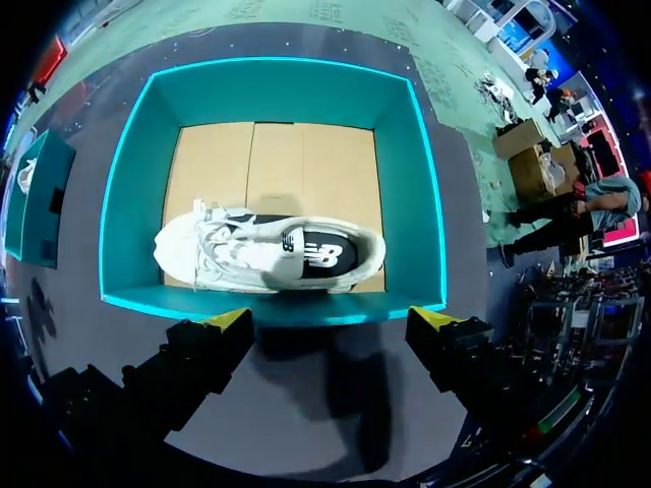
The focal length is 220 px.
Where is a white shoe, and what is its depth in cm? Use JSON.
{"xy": [271, 254], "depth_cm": 21.0}
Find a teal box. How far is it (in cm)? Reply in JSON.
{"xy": [275, 86], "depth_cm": 24.3}
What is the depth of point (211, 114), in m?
0.273
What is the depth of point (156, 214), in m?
0.244
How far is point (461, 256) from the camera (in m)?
0.373
